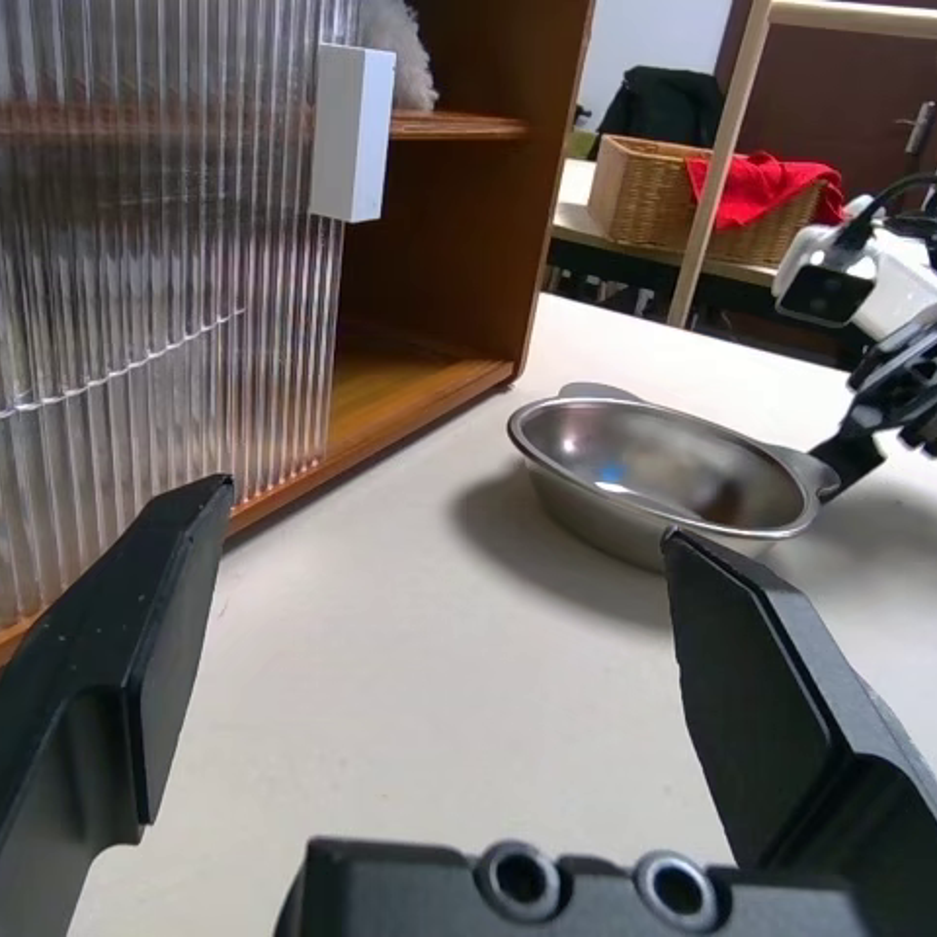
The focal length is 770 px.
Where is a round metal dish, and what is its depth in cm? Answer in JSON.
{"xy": [658, 459], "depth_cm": 41.1}
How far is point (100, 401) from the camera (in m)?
0.241
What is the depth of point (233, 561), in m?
0.320
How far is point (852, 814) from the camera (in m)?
0.072
